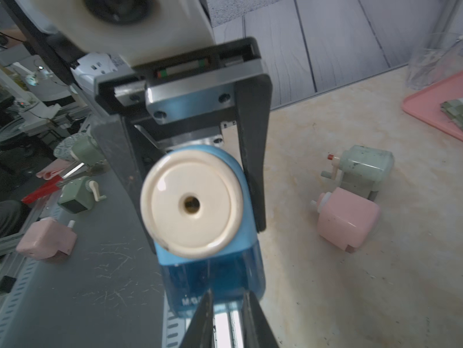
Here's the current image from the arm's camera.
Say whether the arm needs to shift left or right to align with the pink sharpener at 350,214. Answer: I'd say right.
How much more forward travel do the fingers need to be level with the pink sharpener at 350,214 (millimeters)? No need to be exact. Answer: Approximately 166 mm.
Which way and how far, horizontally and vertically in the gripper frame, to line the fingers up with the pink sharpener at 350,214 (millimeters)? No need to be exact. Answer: It's 167 mm right and 68 mm down.
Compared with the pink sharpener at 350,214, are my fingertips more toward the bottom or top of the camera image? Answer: The fingertips are nearer the bottom of the camera image than the pink sharpener at 350,214.
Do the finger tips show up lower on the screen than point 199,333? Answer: No.
